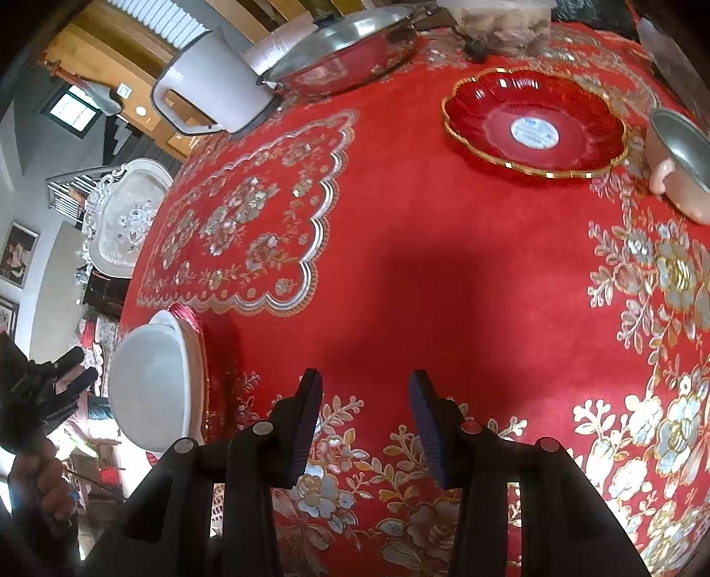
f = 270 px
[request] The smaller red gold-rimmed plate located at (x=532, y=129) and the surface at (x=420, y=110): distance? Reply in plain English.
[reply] Approximately 123 millimeters.
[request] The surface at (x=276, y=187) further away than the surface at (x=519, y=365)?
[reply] yes
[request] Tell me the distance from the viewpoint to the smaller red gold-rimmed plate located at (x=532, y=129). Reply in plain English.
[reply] Depth: 166 millimeters.
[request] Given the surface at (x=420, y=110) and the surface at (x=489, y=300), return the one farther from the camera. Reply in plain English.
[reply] The farther one is the surface at (x=420, y=110).
